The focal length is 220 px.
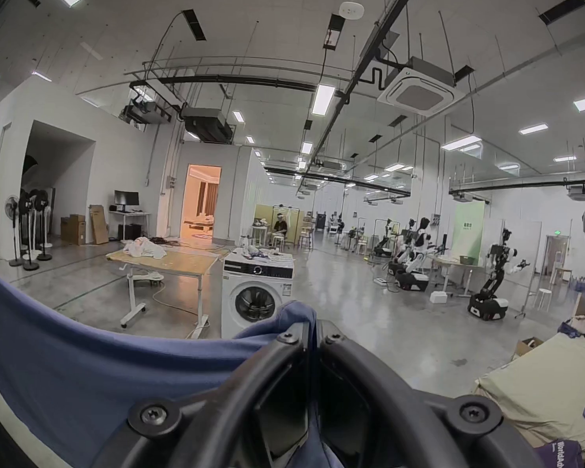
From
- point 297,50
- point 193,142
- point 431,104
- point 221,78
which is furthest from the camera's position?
point 193,142

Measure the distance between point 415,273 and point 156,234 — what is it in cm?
679.0

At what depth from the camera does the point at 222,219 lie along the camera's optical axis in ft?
21.756

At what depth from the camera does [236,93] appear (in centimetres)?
671.6

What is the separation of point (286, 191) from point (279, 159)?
1.570m

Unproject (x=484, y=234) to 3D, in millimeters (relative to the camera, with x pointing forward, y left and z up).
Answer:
(3605, -4096, -59)

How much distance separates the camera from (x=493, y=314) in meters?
2.457

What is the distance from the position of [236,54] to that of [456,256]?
7553mm

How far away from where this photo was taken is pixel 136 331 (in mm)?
1721

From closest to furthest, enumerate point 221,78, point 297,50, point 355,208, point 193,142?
1. point 221,78
2. point 297,50
3. point 193,142
4. point 355,208

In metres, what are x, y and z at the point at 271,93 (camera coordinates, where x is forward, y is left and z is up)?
(6.574, 0.817, 4.709)

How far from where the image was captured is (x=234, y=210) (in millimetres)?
6618

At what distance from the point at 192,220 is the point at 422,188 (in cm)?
748.5

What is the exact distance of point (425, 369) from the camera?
164.0cm

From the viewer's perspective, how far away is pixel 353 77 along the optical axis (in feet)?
9.849

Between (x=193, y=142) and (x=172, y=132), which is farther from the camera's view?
(x=193, y=142)

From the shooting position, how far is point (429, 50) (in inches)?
121.01

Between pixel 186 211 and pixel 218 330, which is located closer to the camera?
pixel 218 330

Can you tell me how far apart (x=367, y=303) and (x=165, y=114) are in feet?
22.127

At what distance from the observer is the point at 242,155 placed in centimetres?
647.1

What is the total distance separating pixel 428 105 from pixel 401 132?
547.6 centimetres

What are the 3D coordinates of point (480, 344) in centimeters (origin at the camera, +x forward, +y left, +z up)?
(188.6, -228.5, -142.8)

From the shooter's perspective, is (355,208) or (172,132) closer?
(172,132)
